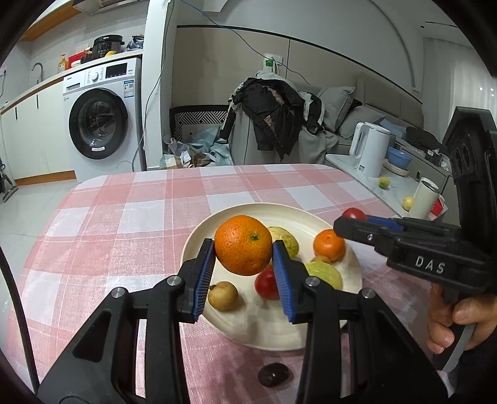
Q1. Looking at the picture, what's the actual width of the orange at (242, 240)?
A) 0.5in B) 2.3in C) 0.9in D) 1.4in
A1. D)

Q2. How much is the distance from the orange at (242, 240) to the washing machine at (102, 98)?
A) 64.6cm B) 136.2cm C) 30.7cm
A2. B)

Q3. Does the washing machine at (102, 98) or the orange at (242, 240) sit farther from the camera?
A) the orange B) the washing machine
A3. B)

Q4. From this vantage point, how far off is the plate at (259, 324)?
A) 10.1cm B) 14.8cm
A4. B)

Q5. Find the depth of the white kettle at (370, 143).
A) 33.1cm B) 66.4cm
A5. B)

